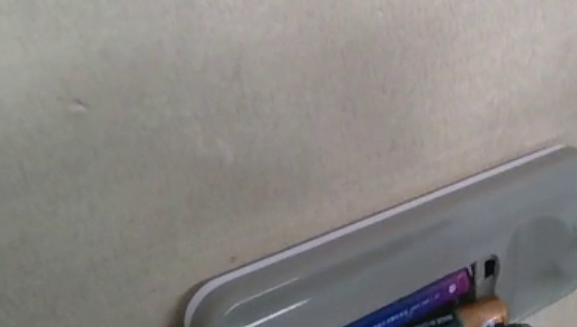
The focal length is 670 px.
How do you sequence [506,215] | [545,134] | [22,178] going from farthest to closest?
1. [545,134]
2. [506,215]
3. [22,178]

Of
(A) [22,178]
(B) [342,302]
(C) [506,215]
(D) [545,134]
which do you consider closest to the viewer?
(A) [22,178]

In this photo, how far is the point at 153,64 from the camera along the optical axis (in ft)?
0.441

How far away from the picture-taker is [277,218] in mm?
157

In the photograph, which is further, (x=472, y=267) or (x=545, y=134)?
(x=545, y=134)

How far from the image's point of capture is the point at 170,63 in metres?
0.136

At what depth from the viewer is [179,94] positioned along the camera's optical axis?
0.138m

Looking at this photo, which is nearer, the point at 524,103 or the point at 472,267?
the point at 472,267

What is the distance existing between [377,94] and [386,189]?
0.025 m

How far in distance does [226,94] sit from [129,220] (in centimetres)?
3.2

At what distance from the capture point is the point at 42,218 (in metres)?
0.131

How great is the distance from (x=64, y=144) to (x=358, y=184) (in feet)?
0.228

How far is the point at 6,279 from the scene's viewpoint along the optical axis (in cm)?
13.0

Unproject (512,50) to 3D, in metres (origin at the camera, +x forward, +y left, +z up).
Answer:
(0.183, -0.062, 0.032)

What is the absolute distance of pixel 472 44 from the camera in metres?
0.174

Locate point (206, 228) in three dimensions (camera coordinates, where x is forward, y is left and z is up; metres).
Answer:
(0.149, 0.017, -0.014)

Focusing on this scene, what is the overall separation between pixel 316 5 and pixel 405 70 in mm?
30

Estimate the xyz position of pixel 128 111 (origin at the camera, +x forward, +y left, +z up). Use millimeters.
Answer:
(134, 30, 10)

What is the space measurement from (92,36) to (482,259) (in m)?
0.107

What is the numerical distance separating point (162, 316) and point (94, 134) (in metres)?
0.043

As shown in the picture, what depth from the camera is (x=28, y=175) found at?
0.420ft

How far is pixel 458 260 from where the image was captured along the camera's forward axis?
0.166 metres

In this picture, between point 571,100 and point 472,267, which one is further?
point 571,100
